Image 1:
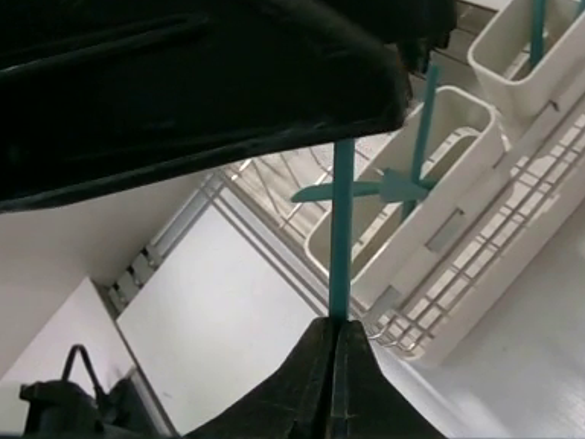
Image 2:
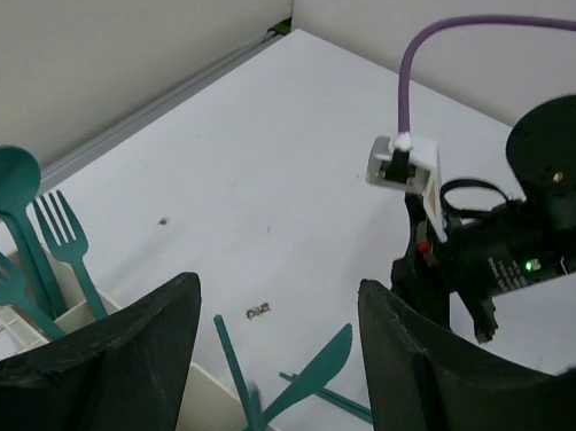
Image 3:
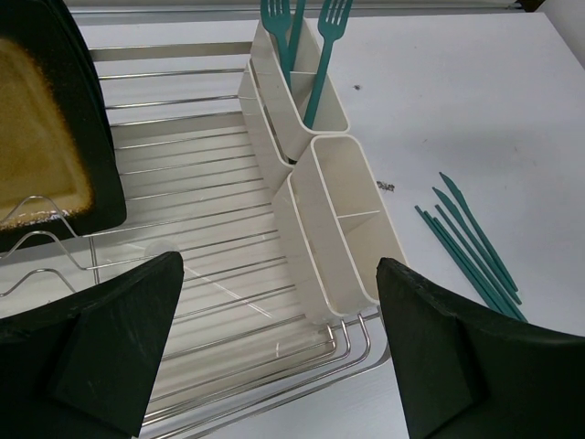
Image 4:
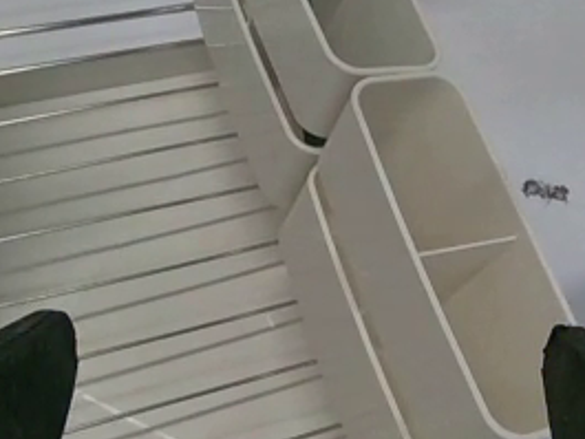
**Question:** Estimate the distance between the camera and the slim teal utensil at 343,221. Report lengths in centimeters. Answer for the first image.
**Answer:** That's 13.7 centimetres.

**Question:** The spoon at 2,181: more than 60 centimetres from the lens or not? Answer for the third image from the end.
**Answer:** No

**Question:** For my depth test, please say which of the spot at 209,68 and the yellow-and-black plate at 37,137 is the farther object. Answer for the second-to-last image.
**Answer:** That's the spot at 209,68.

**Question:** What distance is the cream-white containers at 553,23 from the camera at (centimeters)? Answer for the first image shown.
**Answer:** Approximately 34.4 centimetres.

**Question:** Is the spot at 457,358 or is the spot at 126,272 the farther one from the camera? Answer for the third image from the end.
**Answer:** That's the spot at 126,272.

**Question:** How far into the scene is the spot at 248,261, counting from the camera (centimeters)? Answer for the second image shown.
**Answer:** It's roughly 53.5 centimetres from the lens.

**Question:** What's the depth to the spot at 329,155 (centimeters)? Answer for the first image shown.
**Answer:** It's roughly 61.7 centimetres from the lens.

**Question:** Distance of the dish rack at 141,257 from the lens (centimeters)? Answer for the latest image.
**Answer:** The camera is 41.8 centimetres from the dish rack at 141,257.

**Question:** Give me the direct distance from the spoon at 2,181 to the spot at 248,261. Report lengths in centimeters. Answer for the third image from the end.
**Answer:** ~29.0 centimetres

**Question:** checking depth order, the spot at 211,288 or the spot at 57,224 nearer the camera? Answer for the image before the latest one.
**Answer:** The spot at 57,224 is nearer the lens.

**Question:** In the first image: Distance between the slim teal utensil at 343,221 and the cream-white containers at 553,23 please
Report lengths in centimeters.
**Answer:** It comes to 27.7 centimetres.

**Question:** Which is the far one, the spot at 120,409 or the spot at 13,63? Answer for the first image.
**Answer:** The spot at 120,409, by depth.

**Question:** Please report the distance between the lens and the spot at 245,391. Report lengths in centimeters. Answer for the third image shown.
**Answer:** The depth is 35.0 centimetres.

